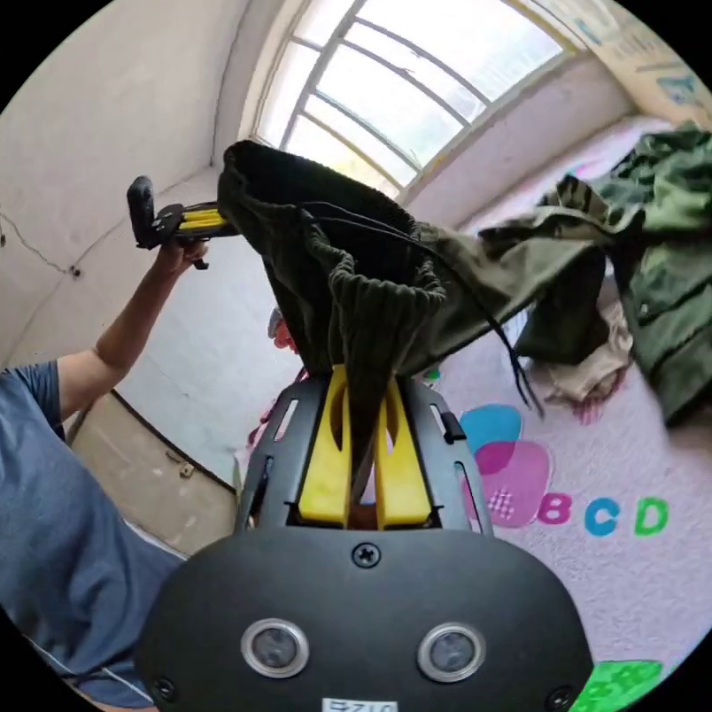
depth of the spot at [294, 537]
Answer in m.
approximately 0.047 meters
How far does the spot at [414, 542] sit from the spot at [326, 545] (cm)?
approximately 2.0 centimeters
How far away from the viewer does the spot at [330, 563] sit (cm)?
approximately 4.2 centimeters
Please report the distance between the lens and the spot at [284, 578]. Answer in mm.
approximately 38 millimeters
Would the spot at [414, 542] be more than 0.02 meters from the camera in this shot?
yes
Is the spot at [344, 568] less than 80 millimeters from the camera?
yes
